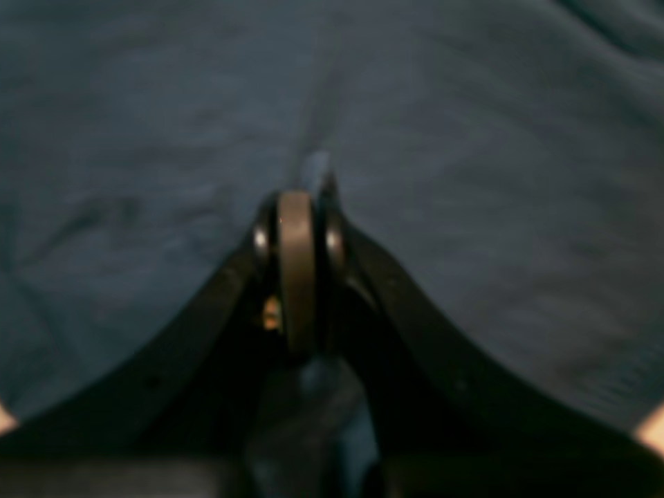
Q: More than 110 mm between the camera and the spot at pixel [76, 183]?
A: Yes
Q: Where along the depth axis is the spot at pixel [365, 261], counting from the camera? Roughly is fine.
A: The depth is 87 mm.
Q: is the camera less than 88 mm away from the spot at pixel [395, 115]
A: No
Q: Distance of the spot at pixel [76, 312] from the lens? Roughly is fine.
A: About 148 mm.
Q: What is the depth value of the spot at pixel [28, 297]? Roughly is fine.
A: Its depth is about 146 mm.
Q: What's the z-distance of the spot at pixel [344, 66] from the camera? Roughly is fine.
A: It's roughly 156 mm from the lens.
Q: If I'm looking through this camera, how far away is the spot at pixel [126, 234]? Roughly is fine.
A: 150 mm.
